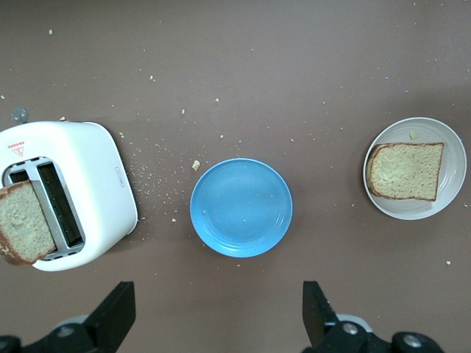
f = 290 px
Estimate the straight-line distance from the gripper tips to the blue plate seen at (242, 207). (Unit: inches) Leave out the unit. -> 15.9
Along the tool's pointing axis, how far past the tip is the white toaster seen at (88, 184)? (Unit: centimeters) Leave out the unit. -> 25.7
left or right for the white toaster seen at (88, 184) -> left
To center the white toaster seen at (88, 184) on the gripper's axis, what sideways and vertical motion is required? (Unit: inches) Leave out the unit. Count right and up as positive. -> -8.3, 1.3
